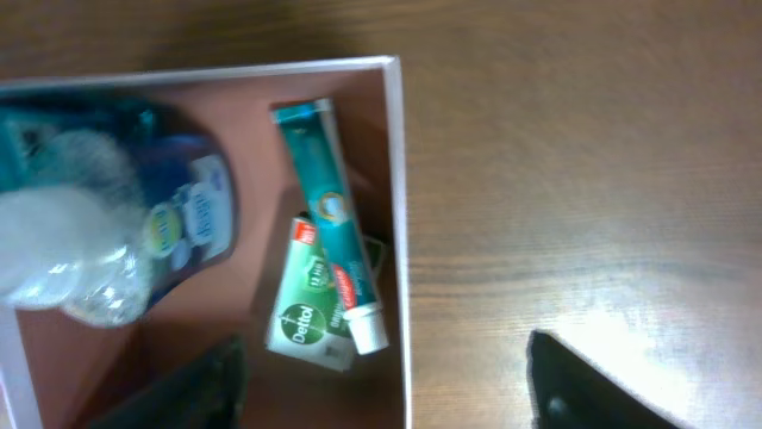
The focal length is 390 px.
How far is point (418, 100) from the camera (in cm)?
23.1
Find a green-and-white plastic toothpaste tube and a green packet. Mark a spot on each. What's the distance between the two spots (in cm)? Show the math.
Green-and-white plastic toothpaste tube: at (305, 123), depth ≈ 22.3 cm
Green packet: at (307, 333), depth ≈ 23.2 cm
Gap across the image ≈ 12.4 cm
Depth gap = 23.2 - 22.3 = 0.9 cm
Straight-line distance = sqrt(gap across the image^2 + depth gap^2) = sqrt(12.4^2 + 0.9^2) = 12.4 cm
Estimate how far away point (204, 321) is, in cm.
26.6
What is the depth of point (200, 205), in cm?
19.8
